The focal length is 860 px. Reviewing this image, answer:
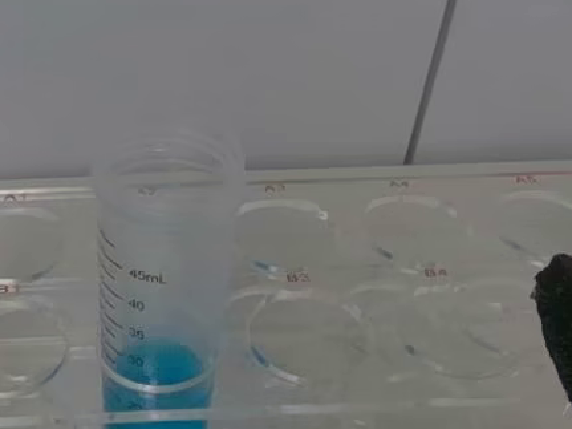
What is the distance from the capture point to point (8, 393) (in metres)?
0.251

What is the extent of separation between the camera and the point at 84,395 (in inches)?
9.96

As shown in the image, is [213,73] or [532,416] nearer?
[532,416]

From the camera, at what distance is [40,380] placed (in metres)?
0.255

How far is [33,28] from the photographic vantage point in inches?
12.72

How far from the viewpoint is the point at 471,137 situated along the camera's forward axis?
405 mm

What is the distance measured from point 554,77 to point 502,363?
6.18 inches

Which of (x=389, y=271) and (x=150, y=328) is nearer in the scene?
(x=150, y=328)

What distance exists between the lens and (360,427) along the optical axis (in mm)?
269

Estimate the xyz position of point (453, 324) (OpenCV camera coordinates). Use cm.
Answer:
(5.5, 3.8, 30.0)

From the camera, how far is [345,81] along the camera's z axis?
0.370 m

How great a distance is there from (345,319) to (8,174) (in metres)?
0.165

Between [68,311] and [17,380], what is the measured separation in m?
0.031

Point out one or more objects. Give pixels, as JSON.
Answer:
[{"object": "blue tube", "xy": [158, 365]}]

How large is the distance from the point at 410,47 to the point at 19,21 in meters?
0.156

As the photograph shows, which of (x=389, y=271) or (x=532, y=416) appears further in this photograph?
(x=389, y=271)

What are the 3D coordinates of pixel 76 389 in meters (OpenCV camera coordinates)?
(-0.065, 0.054, 0.255)

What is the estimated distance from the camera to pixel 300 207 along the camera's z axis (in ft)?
1.073
